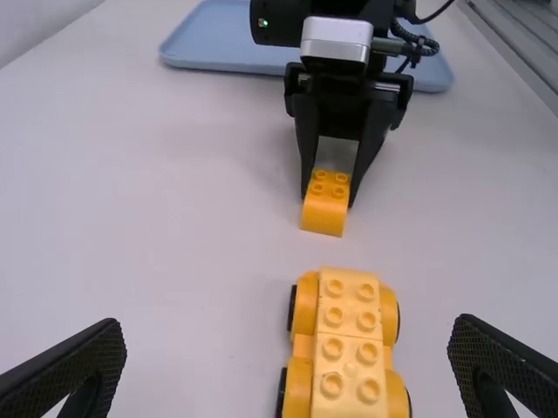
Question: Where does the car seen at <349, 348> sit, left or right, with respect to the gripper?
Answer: Right.

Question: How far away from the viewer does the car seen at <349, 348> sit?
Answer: 6.2in.

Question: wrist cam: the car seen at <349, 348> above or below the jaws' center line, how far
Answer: Down 2.1in.

